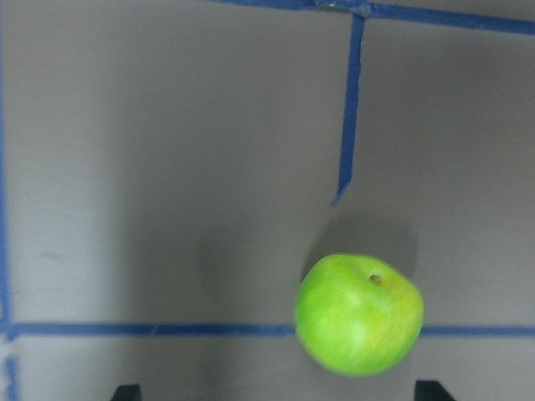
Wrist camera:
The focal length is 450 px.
how far is the hand from the apple at (358, 308) at the finger tips
(Unit: m) Round it. Return JSON.
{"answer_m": 0.13}
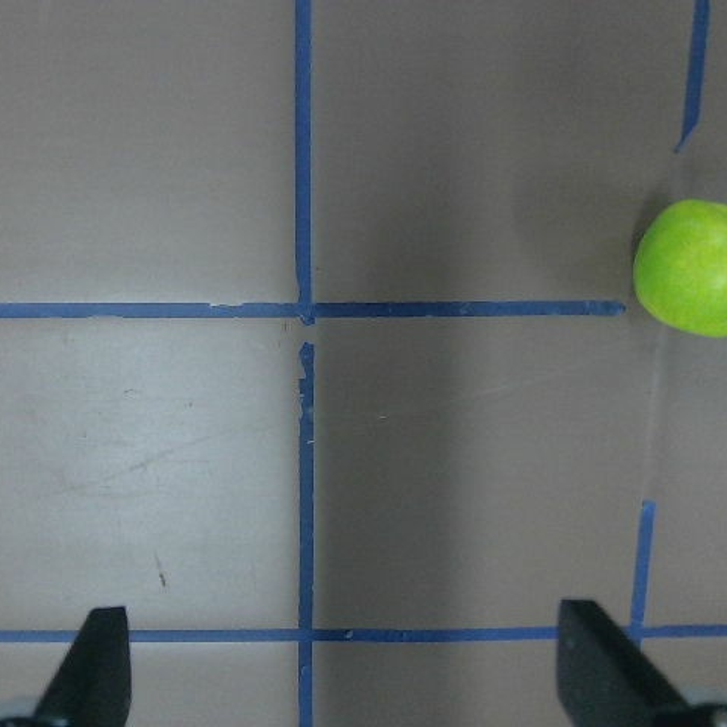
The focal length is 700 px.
how far is the hand from the apple at (698, 264) at the finger tips
(Unit: m) Round it. Return JSON.
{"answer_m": 0.35}
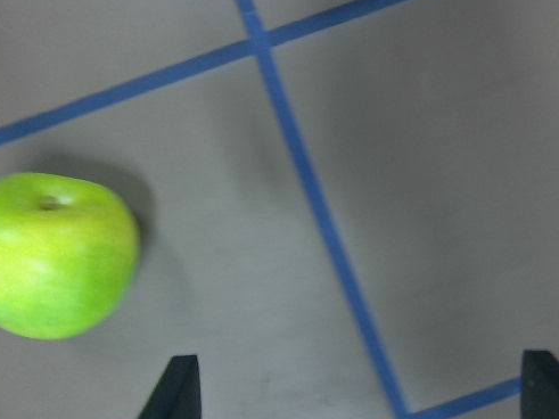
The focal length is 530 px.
how far is the hand from the apple at (46, 244) at the finger tips
(Unit: m) Round it. Return JSON.
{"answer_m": 0.17}
